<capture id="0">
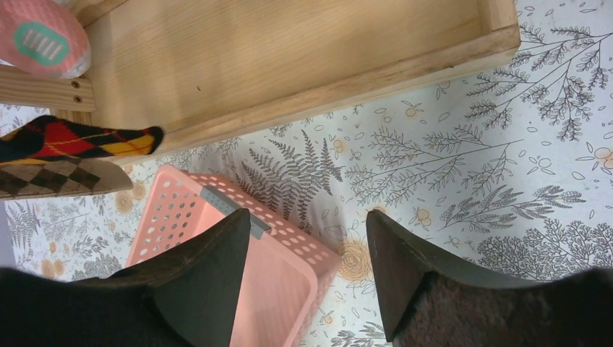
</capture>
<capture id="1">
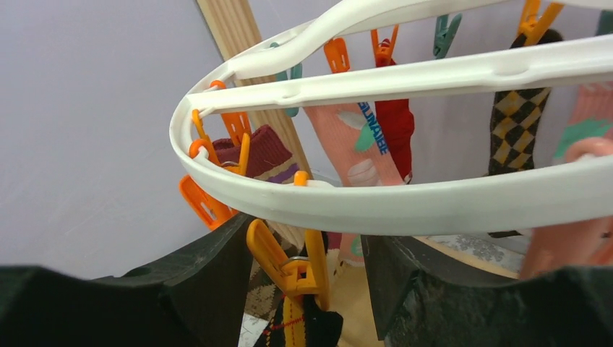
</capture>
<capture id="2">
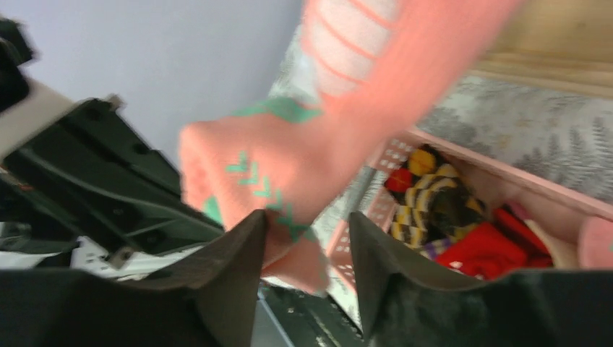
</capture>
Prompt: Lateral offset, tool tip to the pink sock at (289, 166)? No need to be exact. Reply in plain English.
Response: About 8 mm to the left, I think.

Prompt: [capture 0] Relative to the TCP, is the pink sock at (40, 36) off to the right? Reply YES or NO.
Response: NO.

